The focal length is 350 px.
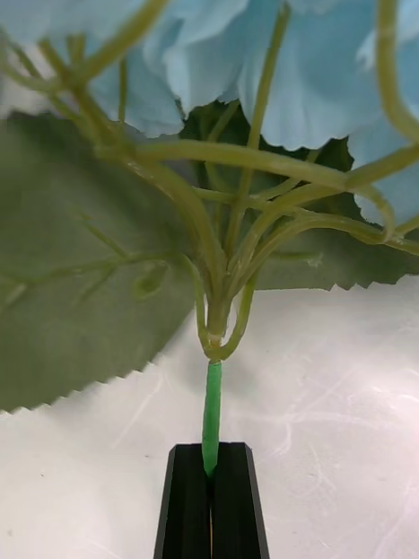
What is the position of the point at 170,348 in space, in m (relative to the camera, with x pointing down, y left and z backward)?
(0.023, 0.013, -0.117)

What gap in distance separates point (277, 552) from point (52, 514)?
0.304 feet

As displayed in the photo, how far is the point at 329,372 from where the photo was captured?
0.363 ft

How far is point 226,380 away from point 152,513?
2.67 inches

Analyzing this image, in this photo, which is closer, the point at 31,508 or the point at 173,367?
the point at 173,367

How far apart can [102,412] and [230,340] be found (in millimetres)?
58

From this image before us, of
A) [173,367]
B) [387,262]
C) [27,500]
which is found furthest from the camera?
[27,500]

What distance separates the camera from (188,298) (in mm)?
110

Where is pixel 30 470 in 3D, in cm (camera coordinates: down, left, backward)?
(7.8, 7.3, -14.1)

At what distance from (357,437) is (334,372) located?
2.5 centimetres

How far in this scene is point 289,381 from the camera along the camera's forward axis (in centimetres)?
11.4

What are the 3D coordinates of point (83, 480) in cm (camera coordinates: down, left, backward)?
(8.0, 5.0, -13.8)

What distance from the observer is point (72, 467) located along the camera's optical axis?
5.40 inches

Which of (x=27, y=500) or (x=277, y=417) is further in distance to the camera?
(x=27, y=500)

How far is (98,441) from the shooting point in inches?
5.19

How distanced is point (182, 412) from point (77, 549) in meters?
0.088

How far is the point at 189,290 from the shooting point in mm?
108

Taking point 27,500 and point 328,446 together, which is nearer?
point 328,446

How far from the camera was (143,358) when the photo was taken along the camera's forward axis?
0.387 ft

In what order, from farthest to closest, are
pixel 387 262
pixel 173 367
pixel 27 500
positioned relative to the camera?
pixel 27 500
pixel 173 367
pixel 387 262

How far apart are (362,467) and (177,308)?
3.23 inches

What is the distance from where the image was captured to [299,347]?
11.0 centimetres

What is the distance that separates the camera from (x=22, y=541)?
0.153 meters
